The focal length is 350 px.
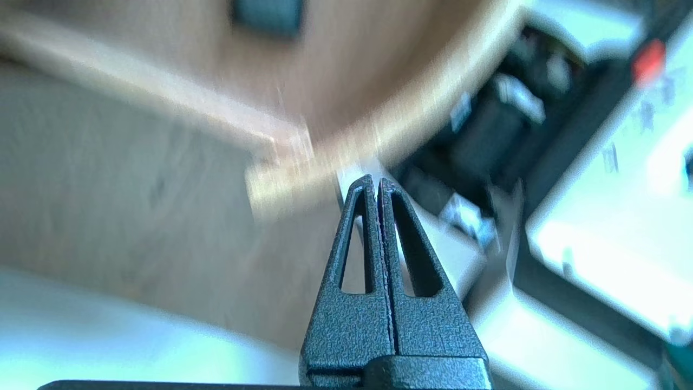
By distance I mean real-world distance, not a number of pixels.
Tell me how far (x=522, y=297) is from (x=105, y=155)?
0.795 metres

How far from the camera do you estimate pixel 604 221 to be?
223mm

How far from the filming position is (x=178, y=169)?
2.441 ft

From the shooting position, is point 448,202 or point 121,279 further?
point 121,279

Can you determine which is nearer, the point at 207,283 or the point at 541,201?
the point at 541,201

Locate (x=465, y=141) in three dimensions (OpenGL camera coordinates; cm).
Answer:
(20.1, 9.8, -59.1)

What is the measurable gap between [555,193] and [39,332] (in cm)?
91.9

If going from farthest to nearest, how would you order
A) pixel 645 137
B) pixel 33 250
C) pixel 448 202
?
1. pixel 33 250
2. pixel 448 202
3. pixel 645 137

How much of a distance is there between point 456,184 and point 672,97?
404 millimetres

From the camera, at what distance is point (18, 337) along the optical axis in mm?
664

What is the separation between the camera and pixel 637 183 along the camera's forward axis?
0.210 meters

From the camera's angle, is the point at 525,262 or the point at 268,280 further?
the point at 268,280

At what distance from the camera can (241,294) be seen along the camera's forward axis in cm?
86.1

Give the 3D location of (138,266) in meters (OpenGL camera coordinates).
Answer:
(-0.479, -0.155, -0.803)

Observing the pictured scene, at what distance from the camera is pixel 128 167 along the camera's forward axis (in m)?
0.729

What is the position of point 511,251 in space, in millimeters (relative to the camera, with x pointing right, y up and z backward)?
(123, -39, -259)

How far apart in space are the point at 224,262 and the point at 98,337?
0.966 ft

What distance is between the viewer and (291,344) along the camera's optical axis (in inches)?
36.43

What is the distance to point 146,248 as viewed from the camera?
0.791 meters

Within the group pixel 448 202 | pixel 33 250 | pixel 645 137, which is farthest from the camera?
pixel 33 250

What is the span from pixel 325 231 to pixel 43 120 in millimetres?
611

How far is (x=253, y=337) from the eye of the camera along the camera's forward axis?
905 mm

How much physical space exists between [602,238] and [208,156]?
701 millimetres
